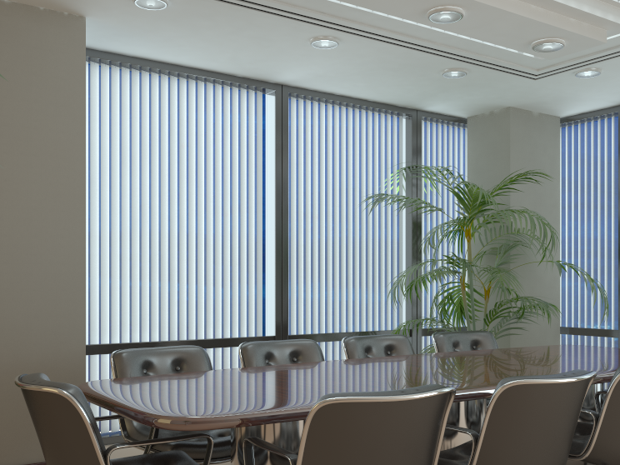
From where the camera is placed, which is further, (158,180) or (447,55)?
(158,180)

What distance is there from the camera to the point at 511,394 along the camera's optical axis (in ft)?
9.75

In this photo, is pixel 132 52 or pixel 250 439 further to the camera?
pixel 132 52

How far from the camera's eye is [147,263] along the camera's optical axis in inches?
239

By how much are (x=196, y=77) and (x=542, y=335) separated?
170 inches

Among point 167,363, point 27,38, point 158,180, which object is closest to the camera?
point 167,363

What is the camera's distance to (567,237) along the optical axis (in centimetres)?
790

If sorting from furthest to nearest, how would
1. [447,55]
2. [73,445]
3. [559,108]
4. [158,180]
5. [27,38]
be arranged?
[559,108] > [158,180] > [447,55] > [27,38] > [73,445]

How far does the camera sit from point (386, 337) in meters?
5.54

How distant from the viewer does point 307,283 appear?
688 centimetres

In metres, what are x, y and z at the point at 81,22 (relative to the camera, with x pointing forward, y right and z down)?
(5.11, -1.53, -1.40)

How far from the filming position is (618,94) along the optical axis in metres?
6.94

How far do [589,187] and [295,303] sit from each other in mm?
3451

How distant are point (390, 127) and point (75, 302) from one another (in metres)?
3.86

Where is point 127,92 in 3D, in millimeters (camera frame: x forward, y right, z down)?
(6065, -1455, -1118)

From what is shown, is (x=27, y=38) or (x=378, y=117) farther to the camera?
(x=378, y=117)

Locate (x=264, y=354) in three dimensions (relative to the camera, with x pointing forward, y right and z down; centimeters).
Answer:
(490, -30, 82)

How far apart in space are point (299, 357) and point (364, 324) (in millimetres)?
2266

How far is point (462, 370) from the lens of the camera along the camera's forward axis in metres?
4.13

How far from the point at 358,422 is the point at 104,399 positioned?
1.27 m

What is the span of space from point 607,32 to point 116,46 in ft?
11.6

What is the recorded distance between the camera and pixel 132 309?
19.5ft

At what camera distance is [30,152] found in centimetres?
487
